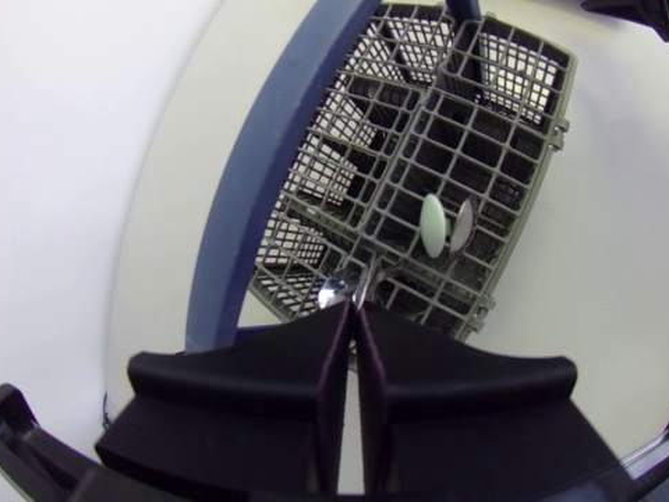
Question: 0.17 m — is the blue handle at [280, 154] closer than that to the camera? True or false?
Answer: True

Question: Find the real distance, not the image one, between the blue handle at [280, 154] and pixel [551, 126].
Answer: 0.137 m

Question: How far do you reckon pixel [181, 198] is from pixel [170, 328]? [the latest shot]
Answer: 0.193 m

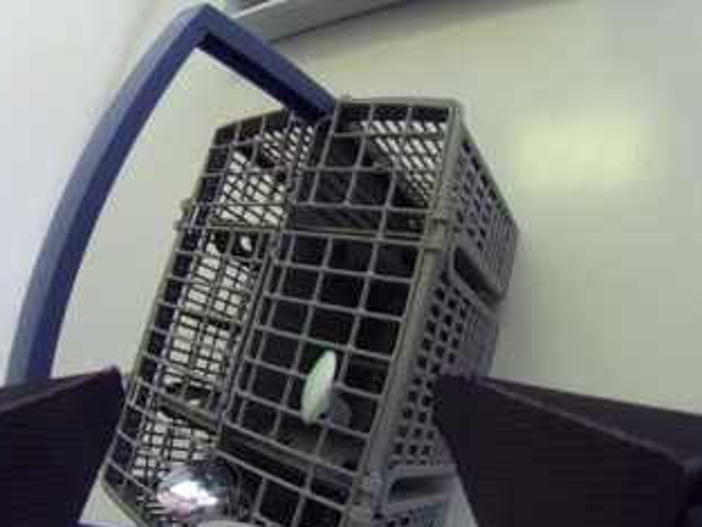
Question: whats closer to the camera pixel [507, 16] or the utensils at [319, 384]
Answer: The utensils at [319, 384]

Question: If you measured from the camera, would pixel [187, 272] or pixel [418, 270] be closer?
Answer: Pixel [418, 270]

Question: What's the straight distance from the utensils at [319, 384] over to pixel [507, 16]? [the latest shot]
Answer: 0.328 m

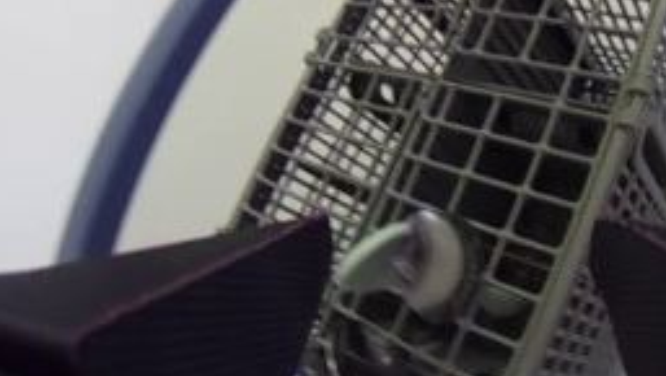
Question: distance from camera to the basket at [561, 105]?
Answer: 0.168 m

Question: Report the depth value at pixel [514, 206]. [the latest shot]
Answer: 0.176 m

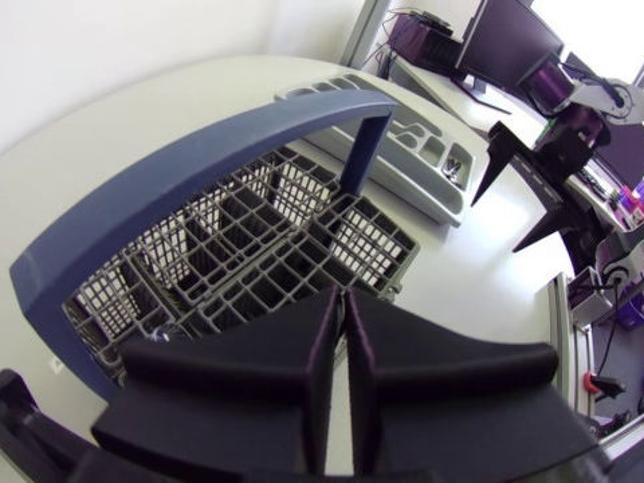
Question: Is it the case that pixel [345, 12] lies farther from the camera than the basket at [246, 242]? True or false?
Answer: True

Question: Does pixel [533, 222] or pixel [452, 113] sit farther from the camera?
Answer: Pixel [452, 113]

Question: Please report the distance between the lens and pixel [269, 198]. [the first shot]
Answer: 0.078 m

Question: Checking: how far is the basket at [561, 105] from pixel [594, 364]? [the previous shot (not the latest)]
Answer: 0.097 m

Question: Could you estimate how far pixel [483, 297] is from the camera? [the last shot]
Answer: 0.381 m

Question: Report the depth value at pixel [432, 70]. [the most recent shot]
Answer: 1.168 m

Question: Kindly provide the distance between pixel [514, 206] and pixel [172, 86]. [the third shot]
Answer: 0.107 m

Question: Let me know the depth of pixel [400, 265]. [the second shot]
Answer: 0.195 m

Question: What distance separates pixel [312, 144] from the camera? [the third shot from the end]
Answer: 0.230 m

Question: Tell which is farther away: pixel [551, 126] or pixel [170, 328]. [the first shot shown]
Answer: Pixel [170, 328]

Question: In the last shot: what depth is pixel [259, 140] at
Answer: 0.088 m

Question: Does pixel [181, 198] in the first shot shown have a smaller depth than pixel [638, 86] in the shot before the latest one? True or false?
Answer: False

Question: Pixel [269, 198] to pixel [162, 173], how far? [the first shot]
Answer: 0.470 m

